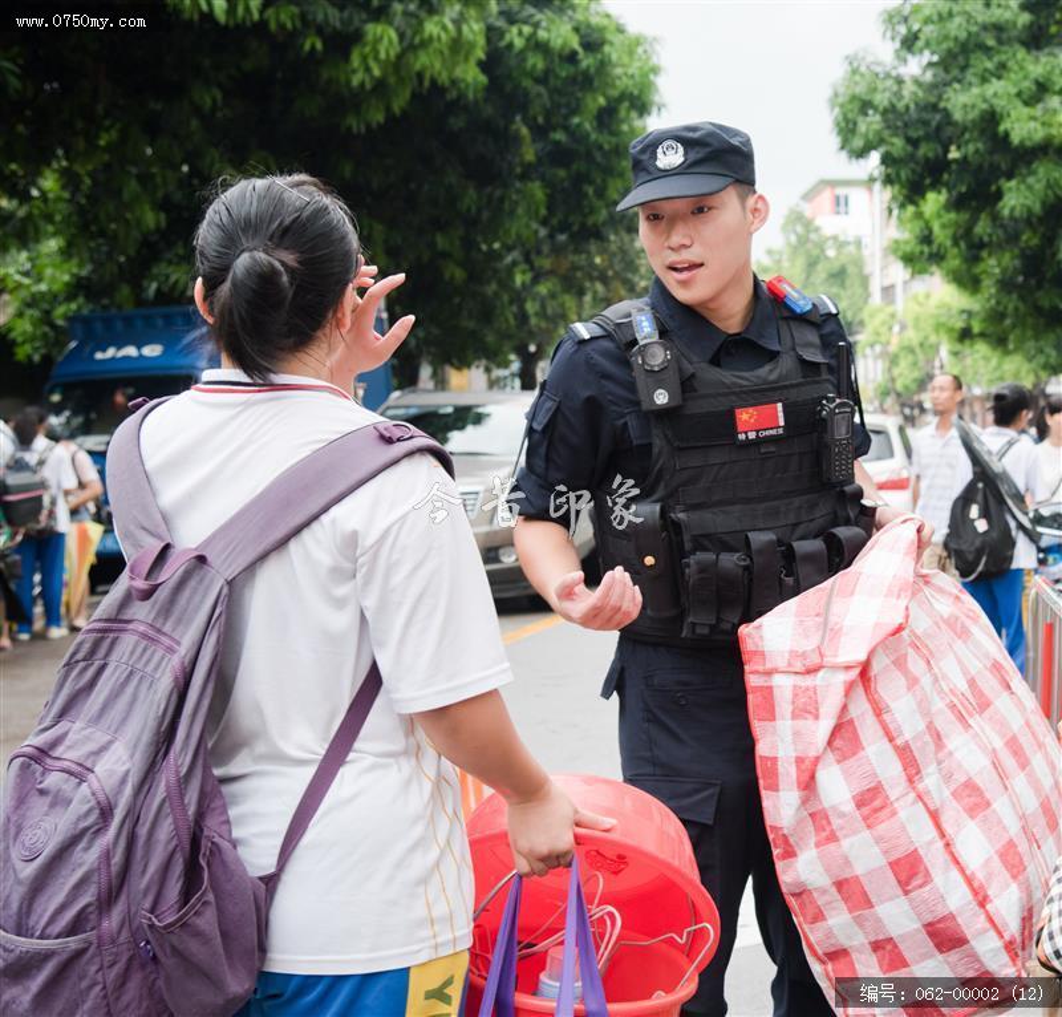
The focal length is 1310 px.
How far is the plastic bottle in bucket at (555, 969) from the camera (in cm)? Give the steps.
Edges: (555, 945), (555, 1000)
Physical size ≈ 8.3 cm
Size in the image = 1000 − 945 = 55 px
Distance = focal length × physical size / size in the image = 1310 × 8.3 / 55 = 197.7 cm
